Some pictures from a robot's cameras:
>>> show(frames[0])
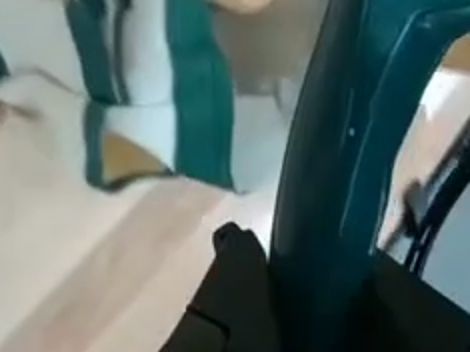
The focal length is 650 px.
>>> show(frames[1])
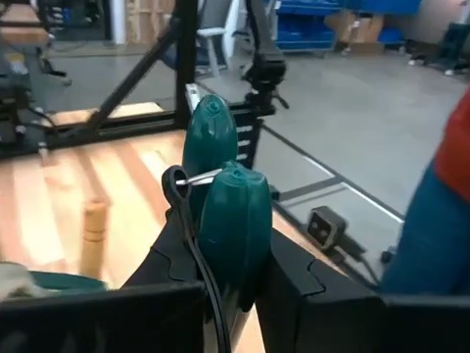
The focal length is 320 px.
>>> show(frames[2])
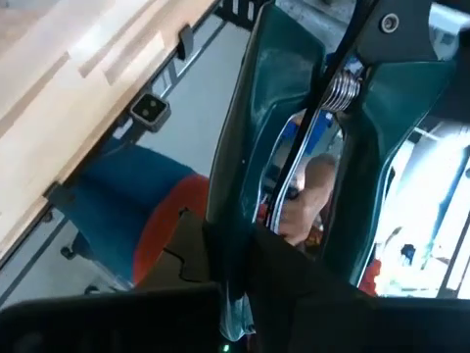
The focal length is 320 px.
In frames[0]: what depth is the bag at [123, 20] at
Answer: about 8.0 inches
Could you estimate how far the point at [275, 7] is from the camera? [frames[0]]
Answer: about 10.2 inches
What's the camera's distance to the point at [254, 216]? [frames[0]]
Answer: about 17.5 inches
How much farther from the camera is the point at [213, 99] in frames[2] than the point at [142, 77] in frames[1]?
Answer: 101.9 inches
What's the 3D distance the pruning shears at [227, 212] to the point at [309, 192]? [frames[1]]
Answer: about 85.4 inches
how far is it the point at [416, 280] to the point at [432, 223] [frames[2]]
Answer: about 23.9 inches
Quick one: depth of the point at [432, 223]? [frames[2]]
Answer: about 133.5 inches
